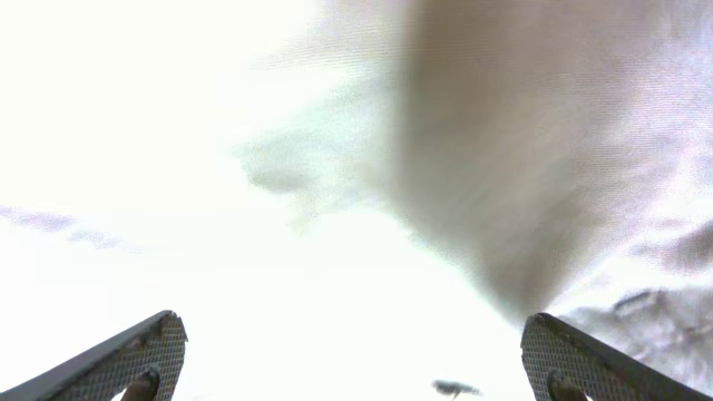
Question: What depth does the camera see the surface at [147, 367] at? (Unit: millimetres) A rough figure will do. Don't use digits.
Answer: Seventy-nine millimetres

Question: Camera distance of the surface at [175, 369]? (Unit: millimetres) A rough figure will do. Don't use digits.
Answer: Ninety-one millimetres

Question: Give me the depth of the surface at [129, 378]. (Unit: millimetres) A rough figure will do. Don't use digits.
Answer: Seventy-three millimetres

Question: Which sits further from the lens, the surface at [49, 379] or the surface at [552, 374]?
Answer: The surface at [552, 374]

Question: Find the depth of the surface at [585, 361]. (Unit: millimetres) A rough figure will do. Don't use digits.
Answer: Seventy millimetres

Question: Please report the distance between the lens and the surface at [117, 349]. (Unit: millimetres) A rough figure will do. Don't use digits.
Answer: Sixty-nine millimetres

